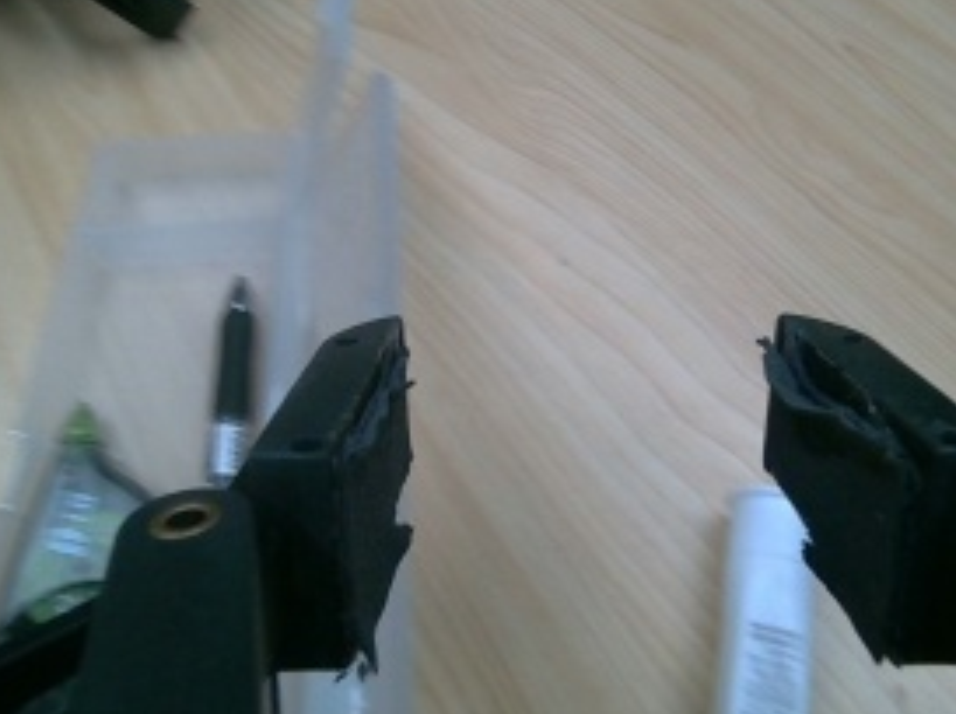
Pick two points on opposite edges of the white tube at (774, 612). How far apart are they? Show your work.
True size ≈ 2.1 cm
Edges: (722, 611), (810, 614)
Size in pixels = √((810 - 722)² + (614 - 611)²) = 88 px
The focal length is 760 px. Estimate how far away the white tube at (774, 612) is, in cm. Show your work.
Distance = focal length × true size / size in pixels = 760 × 2.1 / 88 = 18.1 cm
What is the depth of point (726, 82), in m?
0.33
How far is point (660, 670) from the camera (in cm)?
20.2
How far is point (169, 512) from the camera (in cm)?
6.7
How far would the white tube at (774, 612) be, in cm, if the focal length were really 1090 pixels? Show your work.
Distance = focal length × true size / size in pixels = 1090 × 2.1 / 88 = 26.0 cm
